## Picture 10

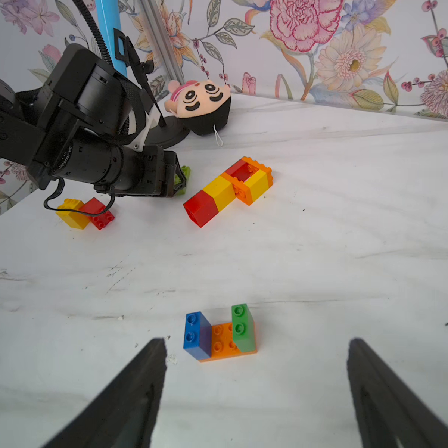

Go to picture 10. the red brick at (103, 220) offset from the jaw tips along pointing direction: 31.8cm
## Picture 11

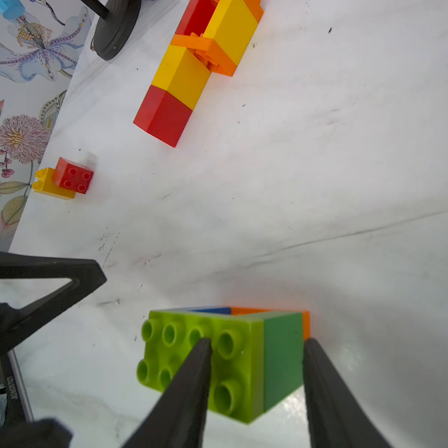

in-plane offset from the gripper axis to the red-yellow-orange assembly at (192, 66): 5.9cm left, 9.9cm up
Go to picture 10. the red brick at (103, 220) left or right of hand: left
